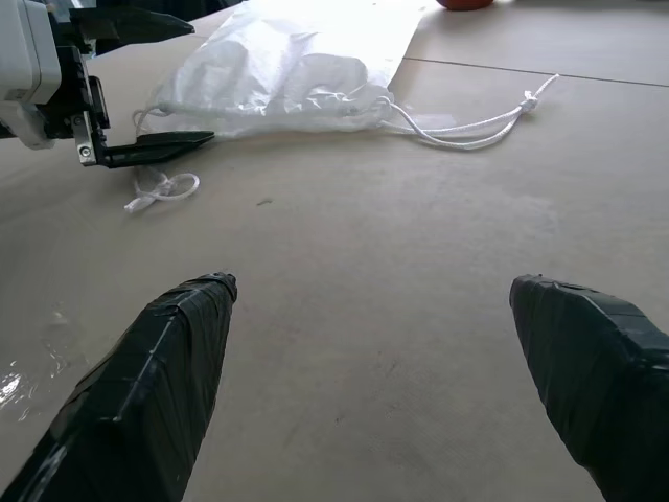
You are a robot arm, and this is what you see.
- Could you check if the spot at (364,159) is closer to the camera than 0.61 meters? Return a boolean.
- True
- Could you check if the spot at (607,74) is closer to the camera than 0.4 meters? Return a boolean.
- True
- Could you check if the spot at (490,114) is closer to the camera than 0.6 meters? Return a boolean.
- True
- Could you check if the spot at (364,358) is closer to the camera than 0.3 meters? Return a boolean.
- True
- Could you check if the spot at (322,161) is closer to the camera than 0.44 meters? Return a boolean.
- True
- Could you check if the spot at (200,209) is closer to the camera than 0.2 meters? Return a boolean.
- False
